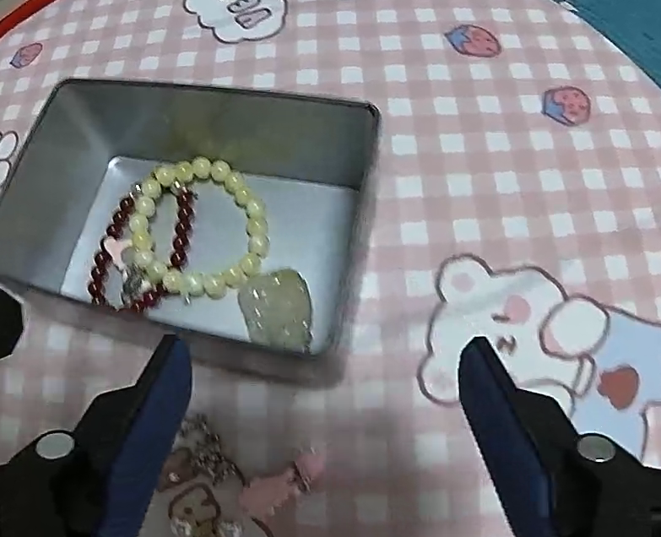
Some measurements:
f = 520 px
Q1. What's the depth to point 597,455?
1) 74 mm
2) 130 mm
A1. 1)

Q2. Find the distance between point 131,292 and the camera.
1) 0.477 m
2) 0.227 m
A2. 2)

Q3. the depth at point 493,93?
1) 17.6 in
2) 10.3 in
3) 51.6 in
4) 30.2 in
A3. 2)

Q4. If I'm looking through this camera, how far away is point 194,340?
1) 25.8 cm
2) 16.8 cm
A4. 2)

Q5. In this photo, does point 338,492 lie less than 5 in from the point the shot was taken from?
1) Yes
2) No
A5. 2)

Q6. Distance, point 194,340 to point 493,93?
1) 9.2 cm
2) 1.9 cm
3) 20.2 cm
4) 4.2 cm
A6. 3)

